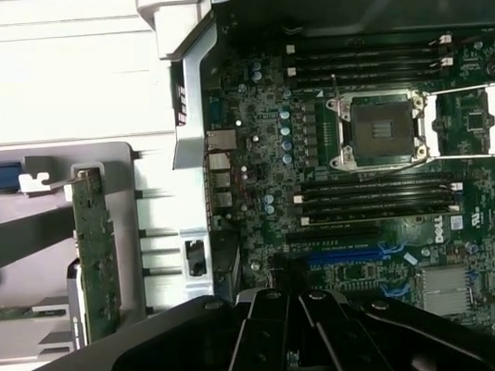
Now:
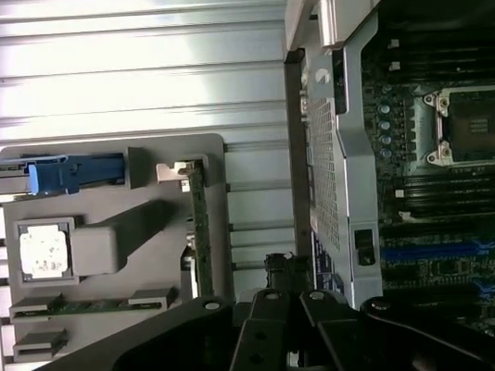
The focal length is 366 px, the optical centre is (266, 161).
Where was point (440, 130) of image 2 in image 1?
[342, 135]
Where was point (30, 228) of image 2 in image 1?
out of view
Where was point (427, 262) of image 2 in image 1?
[333, 267]
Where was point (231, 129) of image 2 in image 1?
[141, 137]
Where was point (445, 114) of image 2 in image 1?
[347, 119]
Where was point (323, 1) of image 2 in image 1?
[155, 14]
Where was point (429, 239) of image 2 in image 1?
[334, 244]
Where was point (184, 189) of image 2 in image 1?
[67, 198]
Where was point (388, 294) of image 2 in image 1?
hidden
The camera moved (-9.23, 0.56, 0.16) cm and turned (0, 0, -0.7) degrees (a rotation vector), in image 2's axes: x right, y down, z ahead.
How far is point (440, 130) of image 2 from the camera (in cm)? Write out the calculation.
In image 1: (342, 135)
Lens distortion: small
Without the rotation = (342, 135) rotated by (0, 0, 0.7) degrees = (342, 136)
Shift in x = 342 − 440 = -98 px
Pixels from centre = 342 − 266 = 76 px
Depth = (focal length × move right − pixels from centre × move ahead) ÷ shift = (366 × (-9.23) − 76 × 0.16) ÷ (-98) = (-3378.18 − 12.16) ÷ (-98) = -3390.34 ÷ (-98) = 34.6 cm
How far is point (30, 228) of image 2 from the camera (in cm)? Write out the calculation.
In image 1: out of view, so can't triangulate
Depth ≈ 34.1 cm
